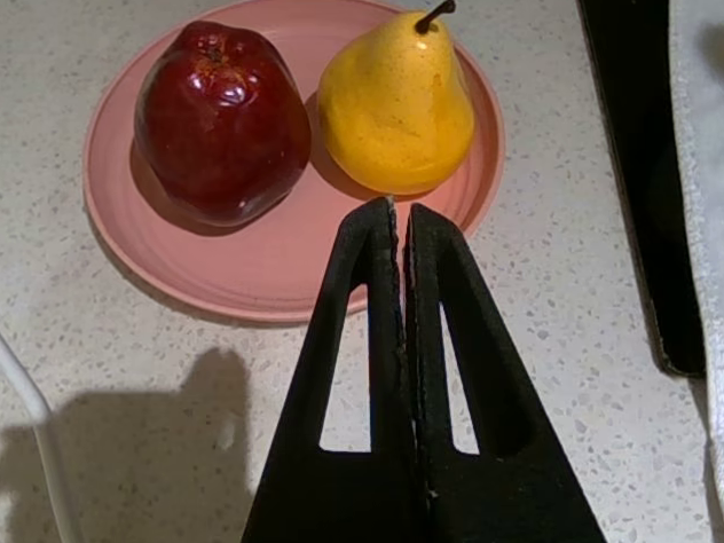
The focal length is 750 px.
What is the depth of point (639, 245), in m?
0.33
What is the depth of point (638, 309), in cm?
31.8
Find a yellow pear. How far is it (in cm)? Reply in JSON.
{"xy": [394, 104], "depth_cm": 29.6}
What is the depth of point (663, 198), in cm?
34.3
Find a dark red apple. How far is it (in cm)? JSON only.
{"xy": [221, 133], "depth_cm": 28.3}
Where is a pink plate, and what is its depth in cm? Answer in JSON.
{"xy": [242, 273], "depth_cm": 32.7}
